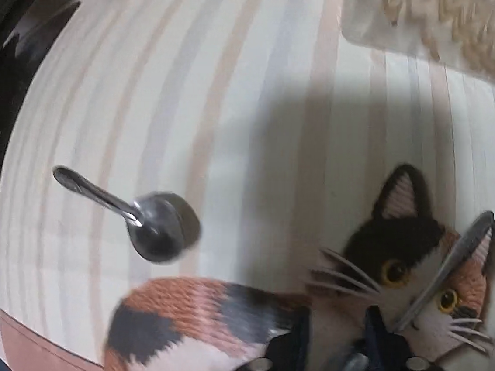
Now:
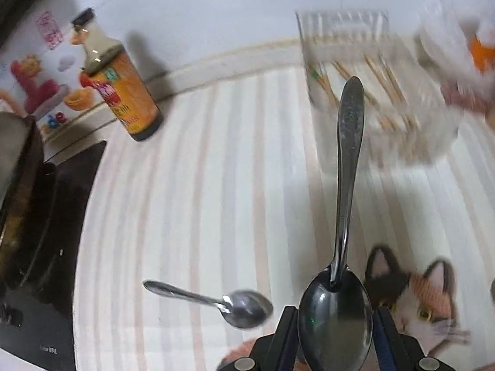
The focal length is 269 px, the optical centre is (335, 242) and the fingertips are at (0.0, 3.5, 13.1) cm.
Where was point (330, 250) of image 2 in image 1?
[323, 153]
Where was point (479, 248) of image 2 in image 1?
out of view
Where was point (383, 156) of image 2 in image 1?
[440, 46]
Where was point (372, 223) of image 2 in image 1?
[403, 133]
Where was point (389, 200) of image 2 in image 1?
[436, 110]
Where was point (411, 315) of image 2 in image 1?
[427, 297]
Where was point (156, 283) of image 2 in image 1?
[66, 171]
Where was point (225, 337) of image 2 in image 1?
[128, 266]
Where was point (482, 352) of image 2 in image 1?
out of view
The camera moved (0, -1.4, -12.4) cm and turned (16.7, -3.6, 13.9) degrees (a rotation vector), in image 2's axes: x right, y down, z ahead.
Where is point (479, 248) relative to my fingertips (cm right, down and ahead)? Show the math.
Same point in image 1: out of view, so can't triangulate
Estimated depth ≈ 28.9 cm
Right of the camera ≈ 17.2 cm
Down from the camera ≈ 0.7 cm
From the fingertips = (right, down, depth) - fingertips = (17.2, 0.7, 28.9) - (0.0, 3.5, 13.1) = (17.2, -2.8, 15.8) cm
If I closed now, would that point be between the fingertips? no
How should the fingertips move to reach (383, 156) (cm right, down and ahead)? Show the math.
Same point in image 1: (440, 46)
Lens distortion: too large to triangulate
Estimated depth ≈ 30.2 cm
Right of the camera ≈ 5.7 cm
Down from the camera ≈ -10.2 cm
From the fingertips = (right, down, depth) - fingertips = (5.7, -10.2, 30.2) - (0.0, 3.5, 13.1) = (5.7, -13.7, 17.1) cm
If I closed now, would that point be between the fingertips? no
